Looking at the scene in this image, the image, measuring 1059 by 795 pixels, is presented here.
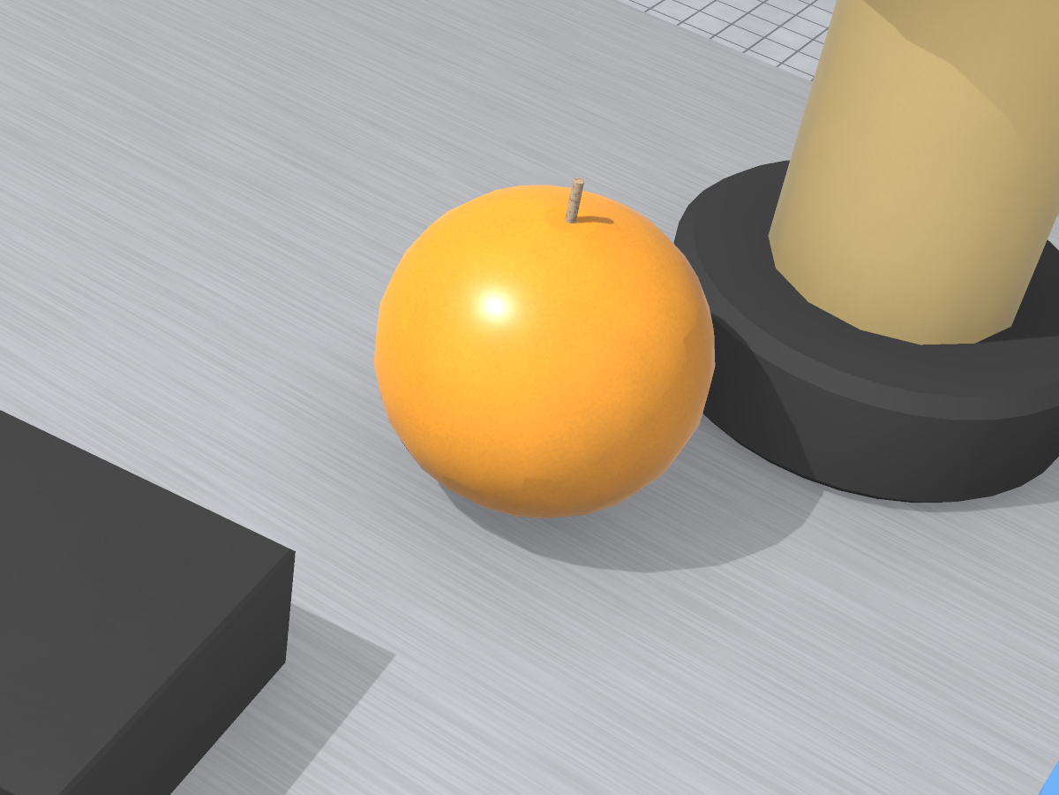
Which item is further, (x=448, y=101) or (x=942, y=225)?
(x=448, y=101)

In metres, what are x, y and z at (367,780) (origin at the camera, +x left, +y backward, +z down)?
(0.032, -0.326, 0.076)

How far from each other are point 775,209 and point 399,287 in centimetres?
13.3

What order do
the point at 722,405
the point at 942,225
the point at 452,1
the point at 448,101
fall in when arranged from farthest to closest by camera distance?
the point at 452,1 > the point at 448,101 > the point at 722,405 > the point at 942,225

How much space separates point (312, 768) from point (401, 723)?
2.2 centimetres

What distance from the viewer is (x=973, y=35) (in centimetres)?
36.4

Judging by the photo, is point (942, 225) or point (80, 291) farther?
point (80, 291)

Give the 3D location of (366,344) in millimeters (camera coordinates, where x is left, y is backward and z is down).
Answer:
(43, -437, -14)

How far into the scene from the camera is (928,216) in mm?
392

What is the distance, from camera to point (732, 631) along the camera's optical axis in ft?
1.228

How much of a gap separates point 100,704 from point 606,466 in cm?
12.2

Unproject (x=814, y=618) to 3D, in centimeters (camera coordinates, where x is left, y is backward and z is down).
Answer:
(-6.6, -38.2, 5.1)

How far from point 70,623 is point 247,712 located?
0.160 ft

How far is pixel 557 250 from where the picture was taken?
0.354 metres

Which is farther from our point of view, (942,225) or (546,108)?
(546,108)

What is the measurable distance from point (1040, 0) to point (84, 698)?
0.244m

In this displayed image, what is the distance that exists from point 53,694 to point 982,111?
236mm

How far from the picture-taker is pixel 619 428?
13.90 inches

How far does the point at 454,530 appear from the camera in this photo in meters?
0.386

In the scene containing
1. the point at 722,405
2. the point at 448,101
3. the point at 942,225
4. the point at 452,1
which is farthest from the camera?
the point at 452,1

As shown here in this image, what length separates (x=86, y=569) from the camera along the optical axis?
1.025 ft

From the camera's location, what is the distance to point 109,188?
0.475 metres

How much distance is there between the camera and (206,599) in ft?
1.021
